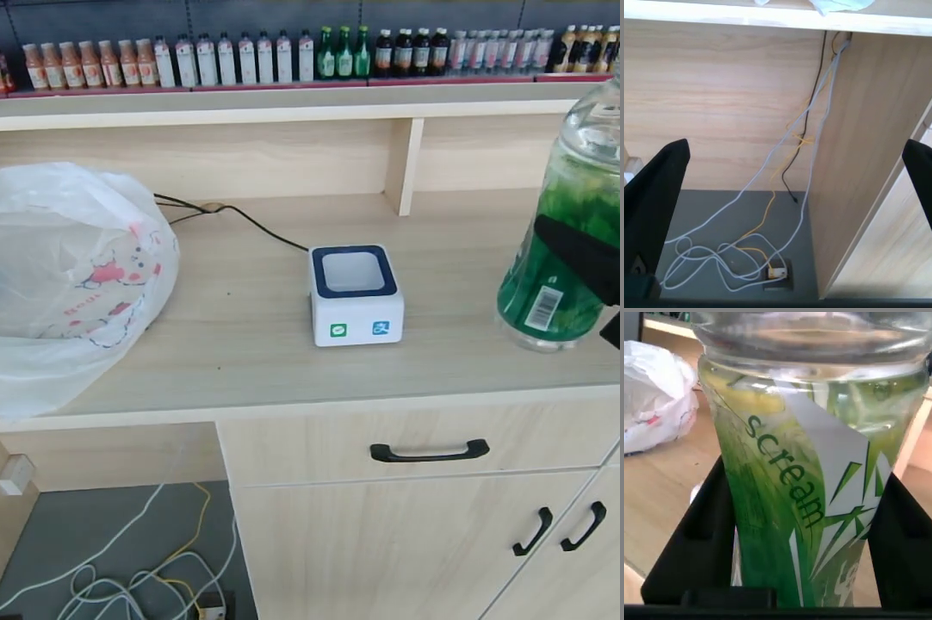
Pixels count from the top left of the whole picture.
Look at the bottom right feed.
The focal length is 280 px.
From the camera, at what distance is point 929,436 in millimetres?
516

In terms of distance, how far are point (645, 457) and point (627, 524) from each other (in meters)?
0.16

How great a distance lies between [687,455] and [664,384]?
17.5 centimetres

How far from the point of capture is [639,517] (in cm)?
34.5

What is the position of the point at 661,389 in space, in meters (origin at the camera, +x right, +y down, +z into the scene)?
(-0.233, -0.154, 0.561)

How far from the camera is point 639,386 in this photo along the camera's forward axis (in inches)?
22.99

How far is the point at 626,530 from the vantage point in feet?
1.06

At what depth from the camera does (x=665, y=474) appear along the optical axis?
0.43 metres

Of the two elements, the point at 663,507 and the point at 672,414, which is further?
the point at 672,414

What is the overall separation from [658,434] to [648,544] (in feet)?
0.66

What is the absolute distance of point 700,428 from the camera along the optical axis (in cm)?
58.6

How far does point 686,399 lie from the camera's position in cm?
48.4

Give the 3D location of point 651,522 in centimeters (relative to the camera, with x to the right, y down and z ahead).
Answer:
(-15.3, 6.8, 33.9)

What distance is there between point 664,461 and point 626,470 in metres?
0.06

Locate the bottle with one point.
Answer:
(803, 483)

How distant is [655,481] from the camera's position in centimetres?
40.7
